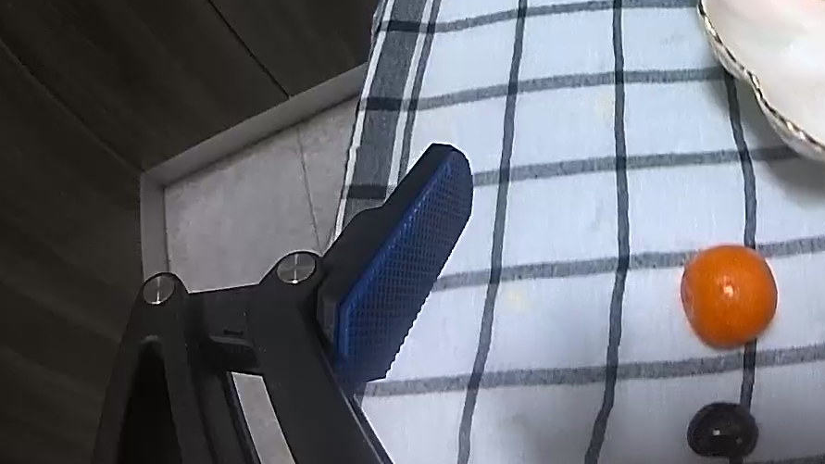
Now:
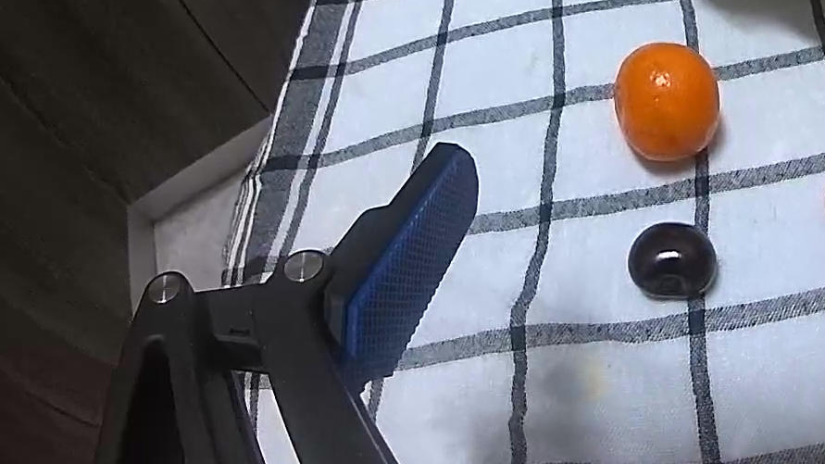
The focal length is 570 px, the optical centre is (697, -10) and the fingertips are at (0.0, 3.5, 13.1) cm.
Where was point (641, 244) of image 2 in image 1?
[698, 421]
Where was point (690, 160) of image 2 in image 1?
[742, 343]
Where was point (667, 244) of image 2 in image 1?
[720, 423]
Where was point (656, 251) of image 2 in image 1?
[711, 428]
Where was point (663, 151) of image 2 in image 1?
[721, 338]
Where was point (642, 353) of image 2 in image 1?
out of view
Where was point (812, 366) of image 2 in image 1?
out of view
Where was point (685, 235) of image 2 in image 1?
[734, 415]
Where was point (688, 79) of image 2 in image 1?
[752, 292]
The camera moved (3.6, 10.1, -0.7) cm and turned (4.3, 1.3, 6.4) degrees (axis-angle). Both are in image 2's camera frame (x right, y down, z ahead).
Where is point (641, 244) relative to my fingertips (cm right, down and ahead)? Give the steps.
Same point in image 1: (698, 421)
Lens distortion: too large to triangulate
Estimated depth ≈ 17.2 cm
Right of the camera ≈ -1.8 cm
Down from the camera ≈ 8.2 cm
Offset = (right, down, depth) - fingertips = (-1.8, 8.2, 17.2) - (0.0, 3.5, 13.1) = (-1.8, 4.7, 4.1) cm
Is that point where the fingertips would close? no
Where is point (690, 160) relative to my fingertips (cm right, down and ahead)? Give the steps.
Same point in image 1: (742, 343)
Lens distortion: too large to triangulate
Estimated depth ≈ 21.6 cm
Right of the camera ≈ -0.3 cm
Down from the camera ≈ 6.6 cm
Offset = (right, down, depth) - fingertips = (-0.3, 6.6, 21.6) - (0.0, 3.5, 13.1) = (-0.3, 3.1, 8.5) cm
Is that point where the fingertips would close? no
